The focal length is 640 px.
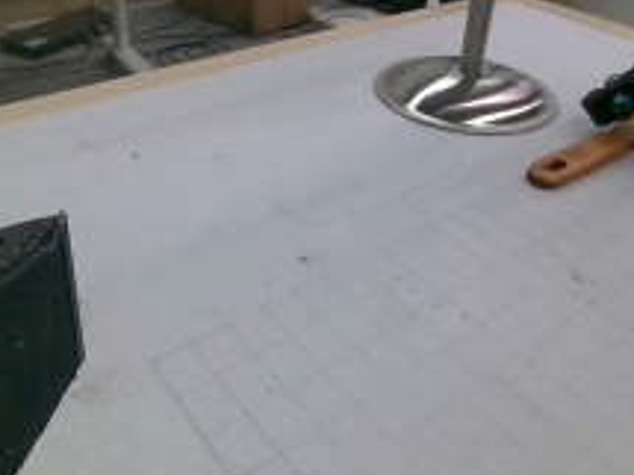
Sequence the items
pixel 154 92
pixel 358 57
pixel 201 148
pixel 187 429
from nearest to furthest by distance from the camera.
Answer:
1. pixel 187 429
2. pixel 201 148
3. pixel 154 92
4. pixel 358 57

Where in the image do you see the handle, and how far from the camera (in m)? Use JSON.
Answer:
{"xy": [594, 154], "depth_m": 0.437}

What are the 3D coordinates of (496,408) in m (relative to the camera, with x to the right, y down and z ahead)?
(0.077, 0.073, 0.276)

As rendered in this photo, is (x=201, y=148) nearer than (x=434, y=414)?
No

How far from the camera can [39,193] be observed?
0.393m

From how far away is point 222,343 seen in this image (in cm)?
30.0

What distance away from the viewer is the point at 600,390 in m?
0.284

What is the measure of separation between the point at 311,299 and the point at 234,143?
0.168 metres

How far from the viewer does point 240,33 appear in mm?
2461

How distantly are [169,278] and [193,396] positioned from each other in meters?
0.079

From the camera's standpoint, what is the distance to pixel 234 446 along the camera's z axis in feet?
0.840

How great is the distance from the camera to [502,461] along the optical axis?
0.838ft

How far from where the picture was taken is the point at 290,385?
0.924 ft

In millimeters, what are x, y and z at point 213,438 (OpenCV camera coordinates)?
(-41, 80, 259)

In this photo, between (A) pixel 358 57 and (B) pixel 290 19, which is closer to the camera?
(A) pixel 358 57

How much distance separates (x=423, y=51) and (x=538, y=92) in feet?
0.418

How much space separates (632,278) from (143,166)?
0.304 metres

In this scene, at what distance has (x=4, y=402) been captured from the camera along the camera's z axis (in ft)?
0.230
